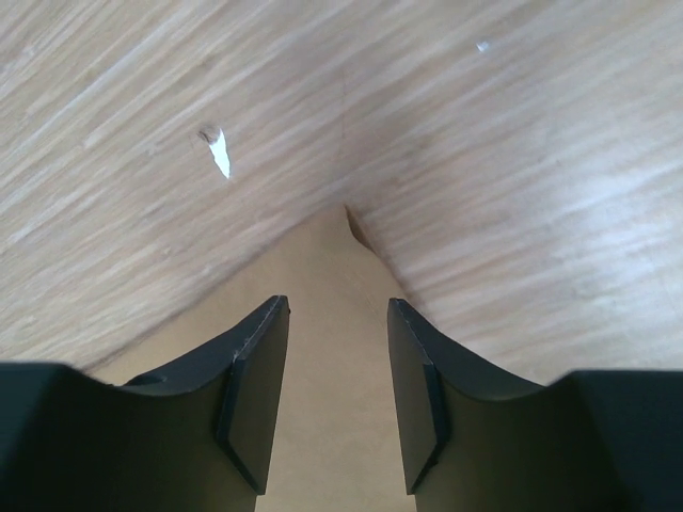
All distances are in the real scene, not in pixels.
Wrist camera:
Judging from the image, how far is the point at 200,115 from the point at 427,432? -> 16.5 cm
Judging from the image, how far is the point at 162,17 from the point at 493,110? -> 14.5 cm
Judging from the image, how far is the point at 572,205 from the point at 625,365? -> 6.8 cm
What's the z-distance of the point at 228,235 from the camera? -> 19.7 cm
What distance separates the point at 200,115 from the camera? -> 18.6 cm
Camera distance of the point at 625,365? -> 16.3 cm
